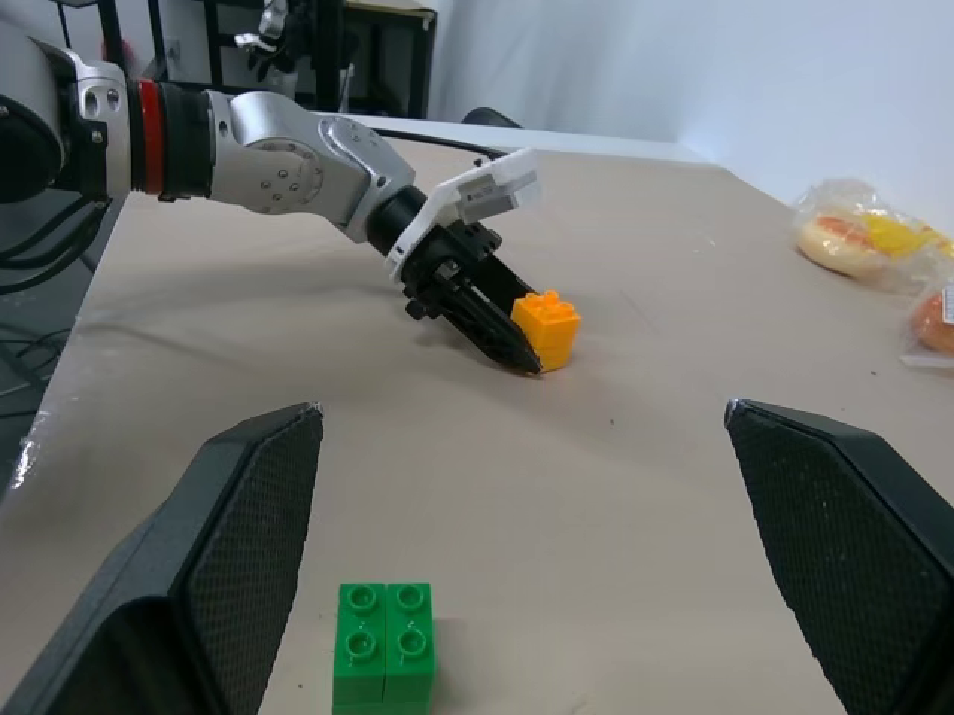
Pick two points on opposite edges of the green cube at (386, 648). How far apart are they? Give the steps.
Real size ≈ 3.1 cm
Opposite edges: (336, 648), (436, 648)
Size in the image = 436 − 336 = 100 px
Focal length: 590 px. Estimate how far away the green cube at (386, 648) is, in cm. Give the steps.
Depth = focal length × real size / size in the image = 590 × 3.1 / 100 = 18.3 cm
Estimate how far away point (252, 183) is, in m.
0.329
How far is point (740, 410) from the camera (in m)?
0.097
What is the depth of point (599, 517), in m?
0.274
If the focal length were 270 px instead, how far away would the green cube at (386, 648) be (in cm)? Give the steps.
Depth = focal length × real size / size in the image = 270 × 3.1 / 100 = 8.4 cm
